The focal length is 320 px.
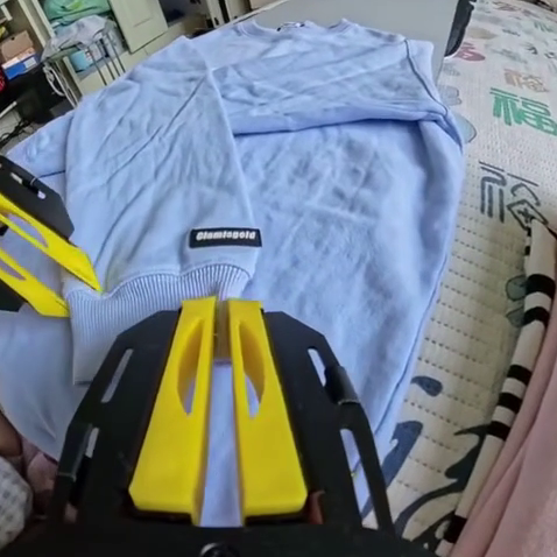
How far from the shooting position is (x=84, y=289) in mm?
200

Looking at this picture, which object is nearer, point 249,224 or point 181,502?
point 181,502

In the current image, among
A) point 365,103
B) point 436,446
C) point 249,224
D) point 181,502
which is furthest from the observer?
point 365,103

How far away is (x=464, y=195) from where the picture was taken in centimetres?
28.0

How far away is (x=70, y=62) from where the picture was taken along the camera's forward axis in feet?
5.979

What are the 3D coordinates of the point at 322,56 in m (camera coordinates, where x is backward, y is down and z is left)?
(-0.434, -0.331, -0.076)

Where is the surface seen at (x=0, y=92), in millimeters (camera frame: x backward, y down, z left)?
(-1591, -1427, 1922)

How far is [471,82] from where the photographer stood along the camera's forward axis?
42.0 cm

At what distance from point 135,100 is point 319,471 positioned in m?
0.510

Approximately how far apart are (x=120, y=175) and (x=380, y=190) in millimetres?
251

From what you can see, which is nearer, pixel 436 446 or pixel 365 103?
pixel 436 446

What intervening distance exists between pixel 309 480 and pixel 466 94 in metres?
0.524

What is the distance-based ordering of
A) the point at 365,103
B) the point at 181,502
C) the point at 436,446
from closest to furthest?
the point at 181,502
the point at 436,446
the point at 365,103

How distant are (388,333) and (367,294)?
3.0 centimetres

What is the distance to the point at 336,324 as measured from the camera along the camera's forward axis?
204 mm

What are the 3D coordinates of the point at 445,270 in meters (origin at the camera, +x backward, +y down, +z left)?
(-0.240, -0.007, -0.130)

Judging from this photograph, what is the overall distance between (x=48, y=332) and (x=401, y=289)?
269mm

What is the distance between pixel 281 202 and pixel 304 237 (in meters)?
0.044

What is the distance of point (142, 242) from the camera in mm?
233

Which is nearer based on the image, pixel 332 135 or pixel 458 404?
pixel 458 404

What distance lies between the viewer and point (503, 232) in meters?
0.254

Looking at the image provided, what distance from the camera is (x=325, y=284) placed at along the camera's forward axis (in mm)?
220

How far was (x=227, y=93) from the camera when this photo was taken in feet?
1.286
